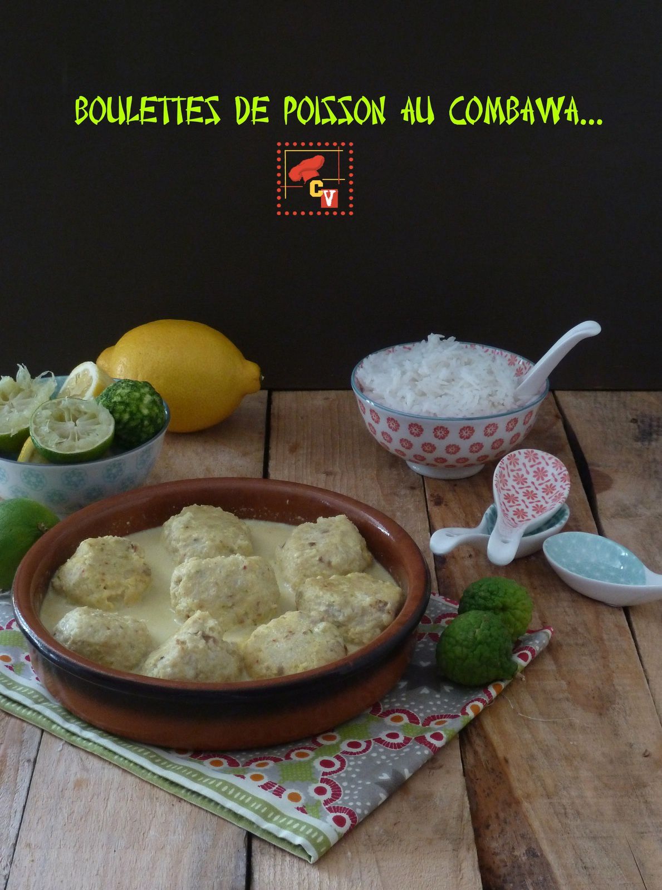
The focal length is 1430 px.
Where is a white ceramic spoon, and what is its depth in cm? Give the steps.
Location: (486, 527)
Opposite edges: (430, 541), (565, 523)
Span in pixels = sqrt((565 - 430)^2 + (541 - 523)^2) = 136 px
Physical span ≈ 8.0 cm
Distance from the camera = focal length * physical span / span in pixels = 1430 * 8.0 / 136 = 84.1 cm
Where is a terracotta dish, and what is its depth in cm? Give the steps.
Location: (227, 700)
Opposite edges: (24, 632), (420, 618)
Span in pixels = sqrt((420 - 24)^2 + (632 - 618)^2) = 396 px
Physical span ≈ 19.2 cm
Distance from the camera = focal length * physical span / span in pixels = 1430 * 19.2 / 396 = 69.3 cm
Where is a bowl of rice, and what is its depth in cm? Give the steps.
Location: (445, 403)
Opposite edges: (354, 392), (535, 416)
Span in pixels = sqrt((535 - 354)^2 + (416 - 392)^2) = 183 px
Physical span ≈ 11.7 cm
Distance from the camera = focal length * physical span / span in pixels = 1430 * 11.7 / 183 = 91.4 cm
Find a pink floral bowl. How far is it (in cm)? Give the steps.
Location: (450, 434)
Opposite edges: (369, 434), (534, 421)
Span in pixels = sqrt((534 - 369)^2 + (434 - 421)^2) = 166 px
Physical span ≈ 10.4 cm
Distance from the camera = focal length * physical span / span in pixels = 1430 * 10.4 / 166 = 89.6 cm
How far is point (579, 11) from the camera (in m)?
0.955
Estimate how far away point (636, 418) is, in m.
1.025
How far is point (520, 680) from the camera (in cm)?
74.0
